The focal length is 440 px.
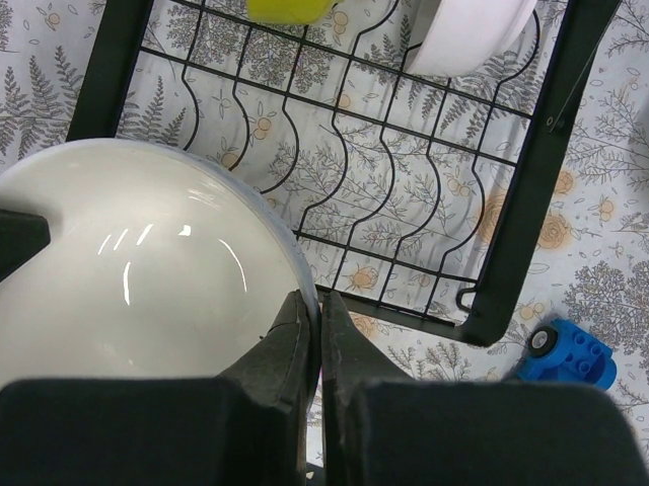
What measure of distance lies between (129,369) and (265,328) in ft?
0.194

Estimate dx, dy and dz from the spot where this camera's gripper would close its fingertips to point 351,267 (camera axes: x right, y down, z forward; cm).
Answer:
(2.3, -0.1, 18.7)

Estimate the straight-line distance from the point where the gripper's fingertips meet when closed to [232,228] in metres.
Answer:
0.043

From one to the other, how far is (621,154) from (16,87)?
1.504 feet

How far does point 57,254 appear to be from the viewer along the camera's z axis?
0.157 metres

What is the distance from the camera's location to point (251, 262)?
0.167 m

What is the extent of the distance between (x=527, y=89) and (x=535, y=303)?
0.168 m

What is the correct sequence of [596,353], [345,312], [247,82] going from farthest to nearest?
[596,353]
[247,82]
[345,312]

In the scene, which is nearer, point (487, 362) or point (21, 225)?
point (21, 225)

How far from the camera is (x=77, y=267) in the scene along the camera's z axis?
16.4cm

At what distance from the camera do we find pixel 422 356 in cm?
34.6

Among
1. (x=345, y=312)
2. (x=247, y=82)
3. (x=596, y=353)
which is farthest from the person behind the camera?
(x=596, y=353)

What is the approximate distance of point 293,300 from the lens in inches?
5.09

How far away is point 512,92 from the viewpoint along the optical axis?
337mm

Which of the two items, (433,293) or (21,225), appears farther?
(433,293)

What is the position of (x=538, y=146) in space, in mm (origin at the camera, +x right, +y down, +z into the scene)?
(148, -67, 303)

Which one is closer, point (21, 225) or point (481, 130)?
point (21, 225)

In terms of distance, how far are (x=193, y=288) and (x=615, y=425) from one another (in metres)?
0.163

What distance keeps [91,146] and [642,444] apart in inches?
18.14

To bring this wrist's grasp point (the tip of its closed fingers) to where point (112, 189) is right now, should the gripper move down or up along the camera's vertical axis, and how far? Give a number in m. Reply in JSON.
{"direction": "up", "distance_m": 0.038}

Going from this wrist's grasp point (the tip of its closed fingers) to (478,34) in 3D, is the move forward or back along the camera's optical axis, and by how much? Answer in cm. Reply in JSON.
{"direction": "forward", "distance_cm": 8.9}

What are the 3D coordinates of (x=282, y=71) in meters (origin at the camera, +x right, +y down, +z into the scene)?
(-0.031, -0.126, 0.321)

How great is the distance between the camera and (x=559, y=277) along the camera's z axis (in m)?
0.352

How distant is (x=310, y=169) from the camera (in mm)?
328

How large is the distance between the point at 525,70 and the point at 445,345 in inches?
8.75

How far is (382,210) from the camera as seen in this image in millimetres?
335

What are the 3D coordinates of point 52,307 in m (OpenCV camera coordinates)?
(-0.101, 0.024, 0.160)
